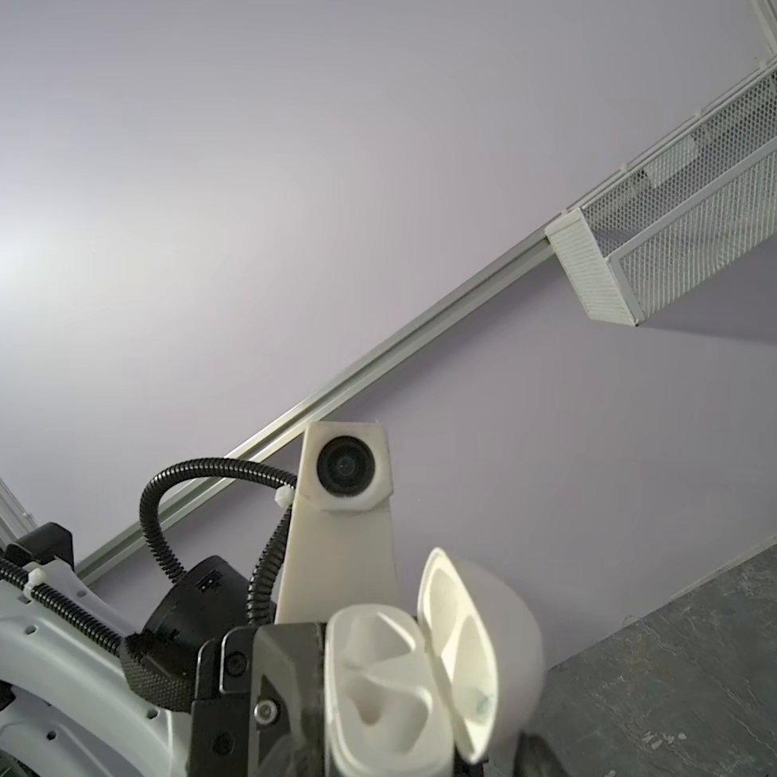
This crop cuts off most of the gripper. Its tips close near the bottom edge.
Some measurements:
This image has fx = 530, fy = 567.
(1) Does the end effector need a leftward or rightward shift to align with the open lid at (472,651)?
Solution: Right.
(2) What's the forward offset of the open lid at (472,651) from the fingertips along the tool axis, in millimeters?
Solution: About 9 mm.
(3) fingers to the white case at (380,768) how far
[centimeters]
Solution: About 1.2 cm.
